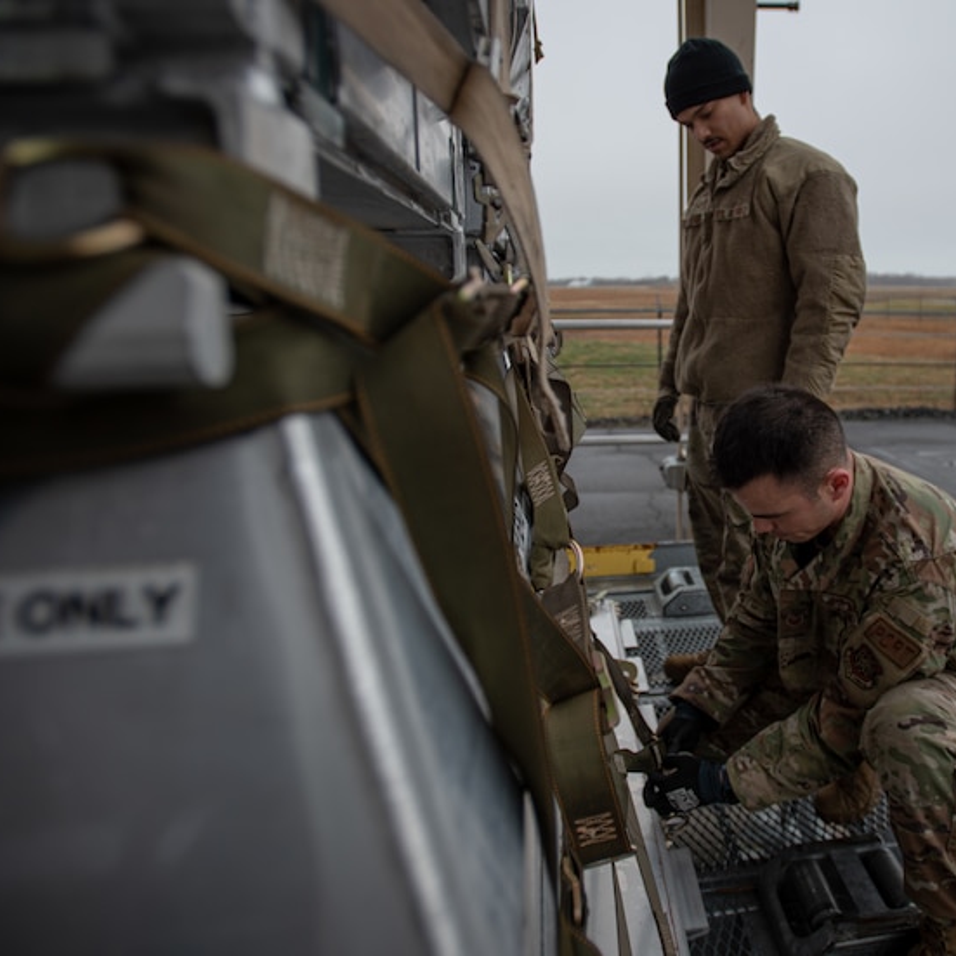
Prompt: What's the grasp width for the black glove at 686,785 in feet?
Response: Width-wise, the black glove at 686,785 comes in at 0.3 feet.

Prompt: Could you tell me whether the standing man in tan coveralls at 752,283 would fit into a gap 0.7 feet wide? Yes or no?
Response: No.

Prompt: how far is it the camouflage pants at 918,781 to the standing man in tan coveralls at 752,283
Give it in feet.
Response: The vector from the camouflage pants at 918,781 to the standing man in tan coveralls at 752,283 has a length of 4.4 feet.

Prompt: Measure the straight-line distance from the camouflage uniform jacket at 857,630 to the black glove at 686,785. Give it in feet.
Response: A string stretched from the camouflage uniform jacket at 857,630 to the black glove at 686,785 would measure 1.4 feet.

